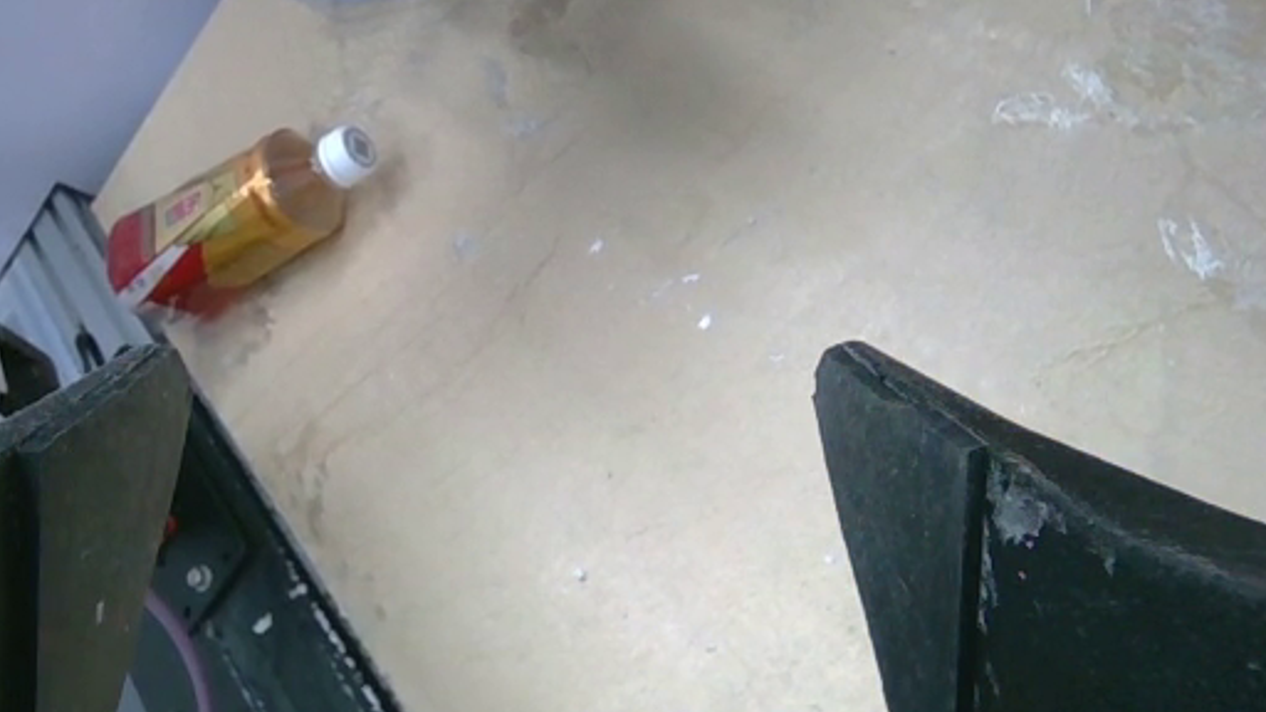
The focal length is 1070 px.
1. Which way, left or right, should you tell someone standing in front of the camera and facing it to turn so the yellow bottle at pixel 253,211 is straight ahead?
Right.
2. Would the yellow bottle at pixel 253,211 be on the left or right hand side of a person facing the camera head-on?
Right.
